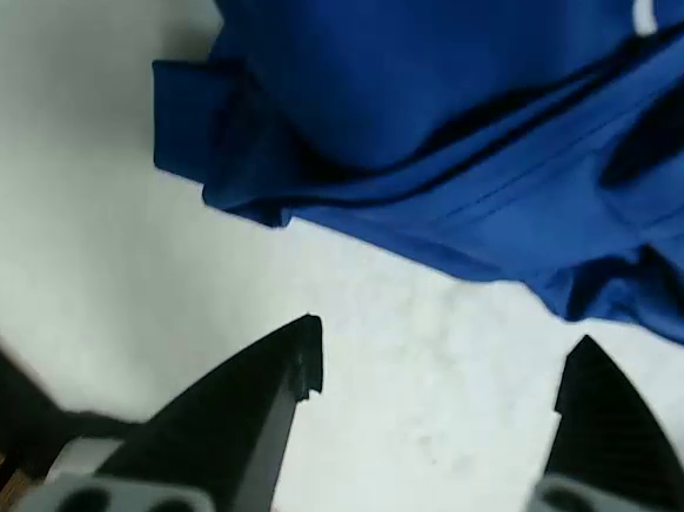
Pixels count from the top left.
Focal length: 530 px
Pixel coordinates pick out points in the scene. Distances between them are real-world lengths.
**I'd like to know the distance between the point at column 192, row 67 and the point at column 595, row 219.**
~13.6 cm.

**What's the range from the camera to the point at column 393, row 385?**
~21.7 cm.

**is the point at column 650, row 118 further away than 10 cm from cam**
Yes.

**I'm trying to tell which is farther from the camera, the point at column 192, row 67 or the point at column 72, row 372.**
The point at column 72, row 372.

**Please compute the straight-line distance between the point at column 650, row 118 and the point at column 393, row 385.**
~13.2 cm.

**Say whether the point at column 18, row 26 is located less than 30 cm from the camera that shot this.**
Yes.

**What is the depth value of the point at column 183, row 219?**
~18.7 cm.

